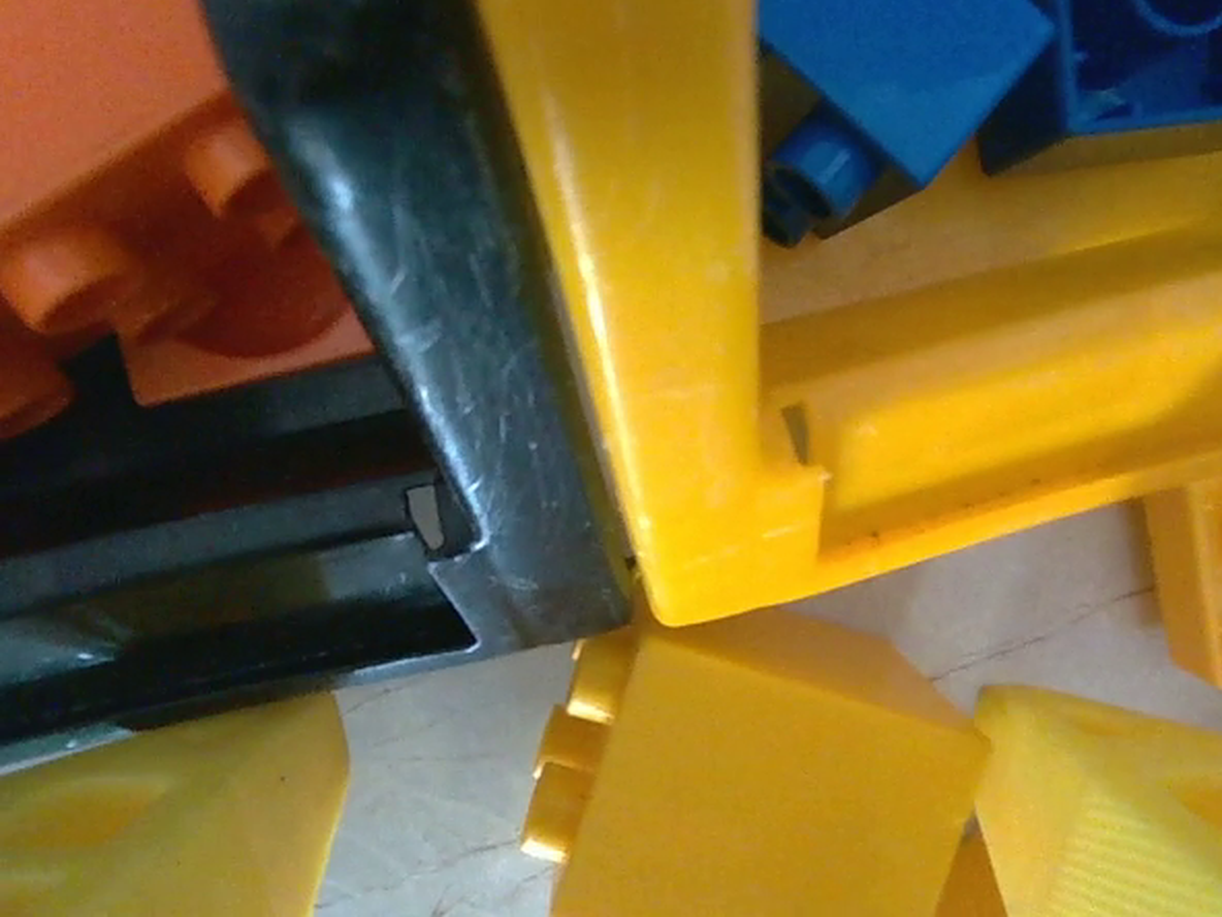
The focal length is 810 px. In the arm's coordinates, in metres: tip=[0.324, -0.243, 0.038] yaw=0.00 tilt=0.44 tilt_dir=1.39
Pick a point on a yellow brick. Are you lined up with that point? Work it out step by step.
Yellow brick: pixel (764, 773)
Spot straight below the gripper: (655, 730)
Error right in the picture ~ 0.010 m
Error up in the picture ~ 0.000 m
Picture right, in the arm's axes = (cos(yaw), sin(yaw)) = (cos(0.00), sin(0.00)) = (1.000, 0.000)
Picture up, in the arm's axes = (-sin(yaw), cos(yaw)) = (0.000, 1.000)
Move = error right * picture right + error up * picture up = 0.010 * (1.000, 0.000) + 0.000 * (0.000, 1.000) = (0.010, 0.000) m
New position = tip + move = (0.324, -0.243) + (0.010, 0.000) = (0.334, -0.243) m
Length of the move = sqrt(0.010**2 + 0.000**2) = 0.010 m
Lined up (within 0.02 m)? 0.010 < 0.02, so yes
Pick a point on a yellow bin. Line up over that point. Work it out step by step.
Yellow bin: pixel (620, 236)
Spot straight below the gripper: (655, 730)
Error right in the picture ~ -0.006 m
Error up in the picture ~ 0.045 m
Picture right, in the arm's axes = (cos(yaw), sin(yaw)) = (cos(0.00), sin(0.00)) = (1.000, 0.000)
Picture up, in the arm's axes = (-sin(yaw), cos(yaw)) = (0.000, 1.000)
Move = error right * picture right + error up * picture up = -0.006 * (1.000, 0.000) + 0.045 * (0.000, 1.000) = (-0.006, 0.045) m
New position = tip + move = (0.324, -0.243) + (-0.006, 0.045) = (0.318, -0.198) m
Length of the move = sqrt((-0.006)**2 + 0.045**2) = 0.045 m
Already lined up (within 0.02 m)? 0.045 >= 0.02, so no
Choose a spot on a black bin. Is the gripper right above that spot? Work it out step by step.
Black bin: pixel (393, 236)
Spot straight below the gripper: (655, 730)
Error right in the picture ~ -0.017 m
Error up in the picture ~ 0.045 m
Picture right, in the arm's axes = (cos(yaw), sin(yaw)) = (cos(0.00), sin(0.00)) = (1.000, 0.000)
Picture up, in the arm's axes = (-sin(yaw), cos(yaw)) = (0.000, 1.000)
Move = error right * picture right + error up * picture up = -0.017 * (1.000, 0.000) + 0.045 * (0.000, 1.000) = (-0.017, 0.045) m
New position = tip + move = (0.324, -0.243) + (-0.017, 0.045) = (0.307, -0.198) m
Length of the move = sqrt((-0.017)**2 + 0.045**2) = 0.048 m
Lined up (within 0.02 m)? 0.048 >= 0.02, so no
